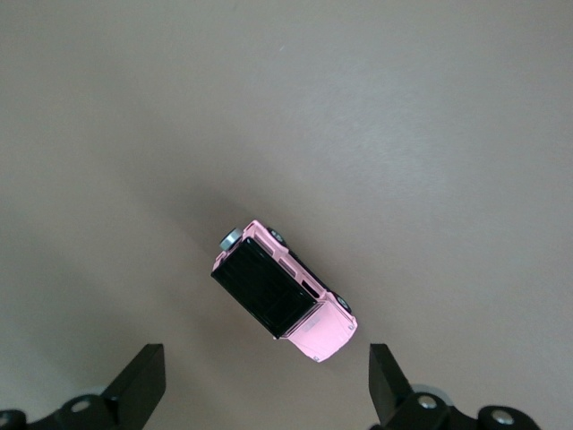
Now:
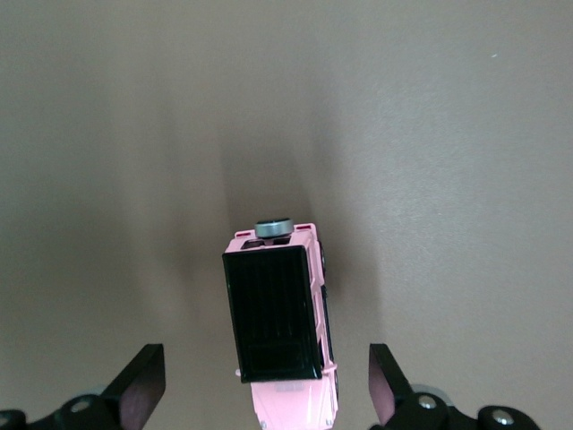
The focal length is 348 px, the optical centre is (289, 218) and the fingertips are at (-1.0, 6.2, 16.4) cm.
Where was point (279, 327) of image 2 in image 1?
[272, 291]
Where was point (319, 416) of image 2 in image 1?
[342, 327]
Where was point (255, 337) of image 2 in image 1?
[263, 306]
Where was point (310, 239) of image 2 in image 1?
[254, 230]
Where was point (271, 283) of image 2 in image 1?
[248, 269]
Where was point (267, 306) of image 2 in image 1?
[256, 284]
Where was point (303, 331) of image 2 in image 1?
[285, 283]
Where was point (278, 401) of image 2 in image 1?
[313, 337]
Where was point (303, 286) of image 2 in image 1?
[266, 258]
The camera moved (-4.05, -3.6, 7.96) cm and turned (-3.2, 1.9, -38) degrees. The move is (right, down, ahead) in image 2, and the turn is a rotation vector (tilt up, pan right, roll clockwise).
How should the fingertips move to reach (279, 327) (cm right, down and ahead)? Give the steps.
Match in image 1: (272, 291)
Lens distortion: small
Corrected for the turn = (272, 291) rotated by (3.2, -1.9, 38) degrees = (226, 243)
Parallax in y = 243 - 327 = -84 px
Pixels from centre = 243 - 218 = 25 px
Depth = (focal length · move down - pixels from centre · move ahead) / parallax = (348 · (-3.6) - 25 · 7.96) / (-84) = (-1252.8 - 199) / (-84) = -1451.8 / (-84) = 17.3 cm
Right of the camera = (x - centre x) · depth / focal length = (279 - 289) · 17.3 / 348 = -0.5 cm
Down from the camera = (y - centre y) · depth / focal length = (327 - 218) · 17.3 / 348 = 5.4 cm
From the fingertips = (right, down, depth) - fingertips = (-0.5, 5.4, 17.3) - (-1.0, 6.2, 16.4) = (0.5, -0.8, 0.9) cm
Between the fingers? maybe
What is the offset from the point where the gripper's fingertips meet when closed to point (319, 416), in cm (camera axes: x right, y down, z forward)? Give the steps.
Match in image 1: (342, 327)
Lens distortion: small
Corrected for the turn = (342, 327) rotated by (3.2, -1.9, 38) degrees = (260, 313)
Parallax in y = 313 - 416 = -103 px
Pixels from centre = 313 - 218 = 95 px
Depth = (focal length · move down - pixels from centre · move ahead) / parallax = (348 · (-3.6) - 95 · 7.96) / (-103) = (-1252.8 - 756.2) / (-103) = -2009 / (-103) = 19.5 cm
Right of the camera = (x - centre x) · depth / focal length = (319 - 289) · 19.5 / 348 = 1.7 cm
Down from the camera = (y - centre y) · depth / focal length = (416 - 218) · 19.5 / 348 = 11.1 cm
From the fingertips = (right, down, depth) - fingertips = (1.7, 11.1, 19.5) - (-1.0, 6.2, 16.4) = (2.7, 4.9, 3.1) cm
Between the fingers? no
